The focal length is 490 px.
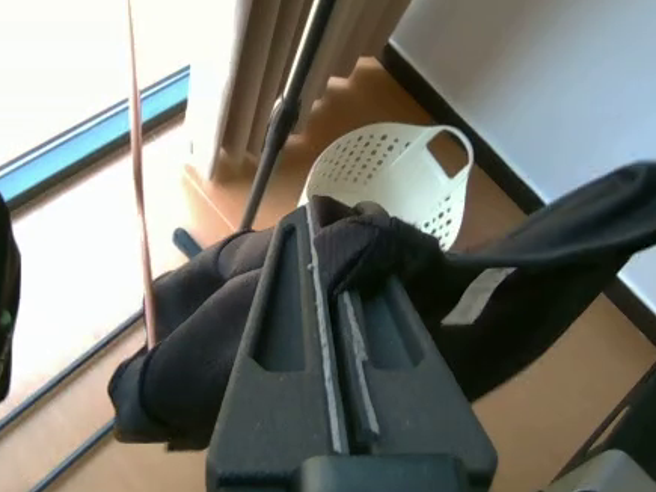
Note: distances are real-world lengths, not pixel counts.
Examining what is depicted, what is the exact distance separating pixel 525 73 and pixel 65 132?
1.25 m

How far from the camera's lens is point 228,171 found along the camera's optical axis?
138.4 centimetres

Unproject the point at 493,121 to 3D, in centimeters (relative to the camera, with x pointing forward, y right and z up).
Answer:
(153.8, 49.6, 37.8)

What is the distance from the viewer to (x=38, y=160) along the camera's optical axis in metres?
1.21

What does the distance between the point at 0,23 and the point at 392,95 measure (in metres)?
1.14

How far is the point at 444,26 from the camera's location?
4.817 feet

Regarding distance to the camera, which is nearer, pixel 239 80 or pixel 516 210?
pixel 239 80

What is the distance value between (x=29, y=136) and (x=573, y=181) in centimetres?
151.1

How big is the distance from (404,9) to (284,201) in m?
0.63

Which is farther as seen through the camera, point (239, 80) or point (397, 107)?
point (397, 107)

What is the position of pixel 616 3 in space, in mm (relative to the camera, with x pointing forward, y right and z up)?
(1154, 639, 542)

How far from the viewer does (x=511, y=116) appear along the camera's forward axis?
1.49 metres

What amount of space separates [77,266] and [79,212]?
15.0cm

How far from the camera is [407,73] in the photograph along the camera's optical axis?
1.65 m

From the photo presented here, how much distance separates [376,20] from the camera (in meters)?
1.35

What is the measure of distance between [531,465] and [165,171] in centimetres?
124.5

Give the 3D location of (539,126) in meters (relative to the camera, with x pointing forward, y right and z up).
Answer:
(1.447, 0.592, 0.340)

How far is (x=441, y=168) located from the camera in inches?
48.95

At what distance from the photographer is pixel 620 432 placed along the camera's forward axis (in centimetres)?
48.1

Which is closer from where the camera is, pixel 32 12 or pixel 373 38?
pixel 32 12

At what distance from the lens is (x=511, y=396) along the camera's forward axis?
137.5 centimetres
